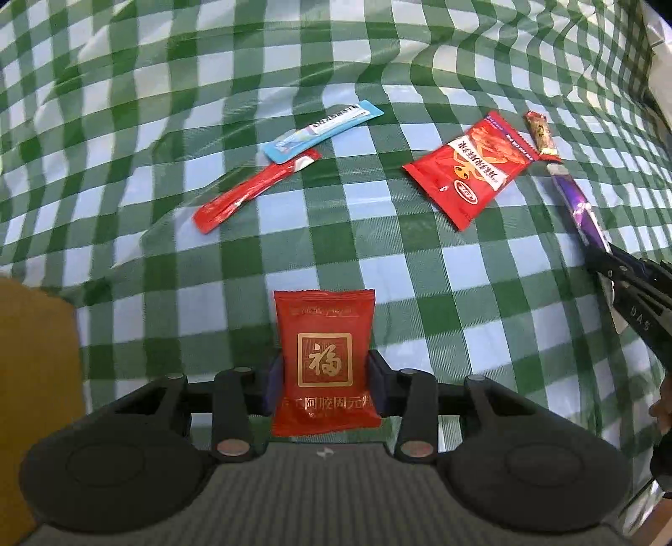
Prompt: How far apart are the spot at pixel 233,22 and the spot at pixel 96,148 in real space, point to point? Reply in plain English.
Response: The estimated distance from the spot at pixel 96,148 to the spot at pixel 233,22 is 0.172 m.

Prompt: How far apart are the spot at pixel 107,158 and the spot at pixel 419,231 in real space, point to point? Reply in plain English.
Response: The estimated distance from the spot at pixel 419,231 to the spot at pixel 107,158 is 0.279 m.

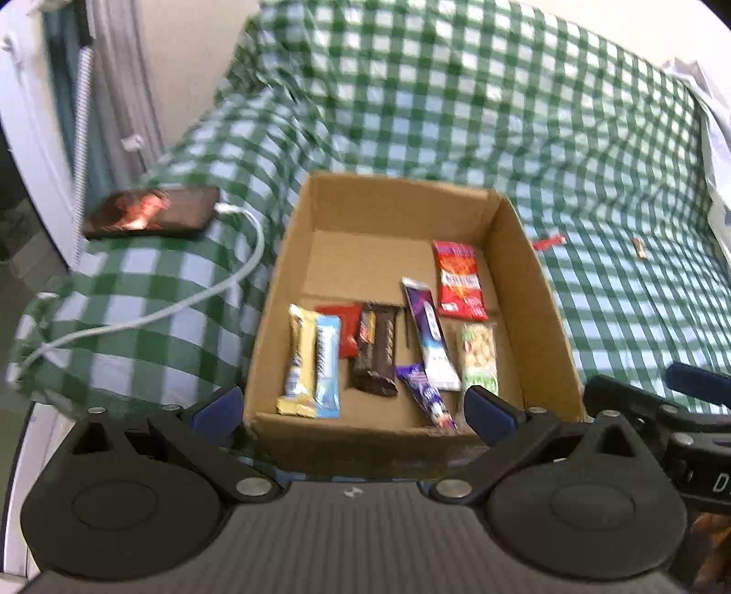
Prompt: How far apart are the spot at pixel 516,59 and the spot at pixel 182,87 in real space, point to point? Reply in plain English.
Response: The estimated distance from the spot at pixel 182,87 to the spot at pixel 516,59 is 0.869 m.

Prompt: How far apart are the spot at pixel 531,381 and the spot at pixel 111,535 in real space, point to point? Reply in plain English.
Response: The estimated distance from the spot at pixel 111,535 to the spot at pixel 531,381 is 0.383 m.

